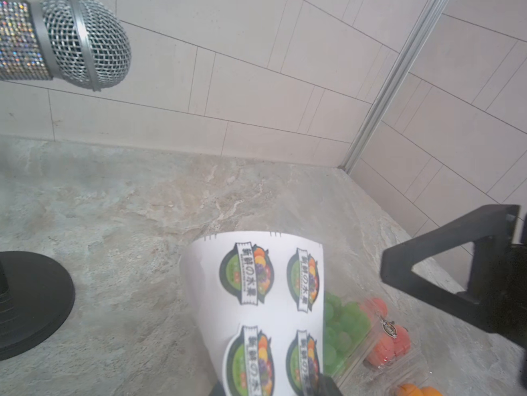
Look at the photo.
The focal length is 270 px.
Estimate the distance from the camera to the sticker at (245, 273). Answer in a sentence.
The sticker at (245, 273) has a depth from the camera of 9.1 cm.

the sticker at (245, 273) how wide
Answer in a sentence.
From the image, the width of the sticker at (245, 273) is estimated at 1.9 cm.

